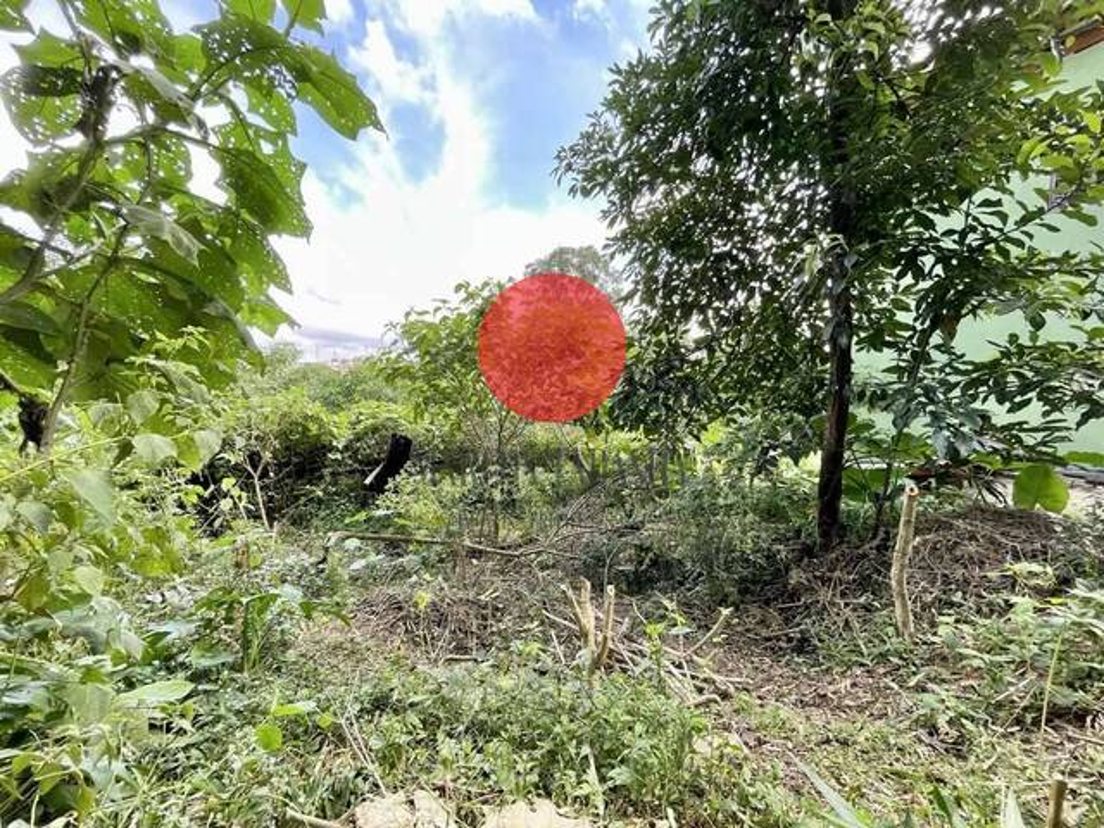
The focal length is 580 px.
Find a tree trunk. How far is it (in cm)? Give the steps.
Pixel: (834, 418)
Edge pixels: (823, 552), (844, 276)
Apparent size = sqrt((844 - 823)^2 + (552 - 276)^2) = 277 px
Physical size: about 164.3 cm
Depth = focal length * physical size / apparent size = 580 * 164.3 / 277 = 344.0 cm
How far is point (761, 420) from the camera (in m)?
3.817
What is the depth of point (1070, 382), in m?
2.678
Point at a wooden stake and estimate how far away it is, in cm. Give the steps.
Pixel: (904, 561)
Edge pixels: (901, 635), (908, 483)
Apparent size = sqrt((908 - 901)^2 + (635 - 483)^2) = 152 px
Physical size: about 72.4 cm
Depth = focal length * physical size / apparent size = 580 * 72.4 / 152 = 276.3 cm
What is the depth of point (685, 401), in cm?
377.9
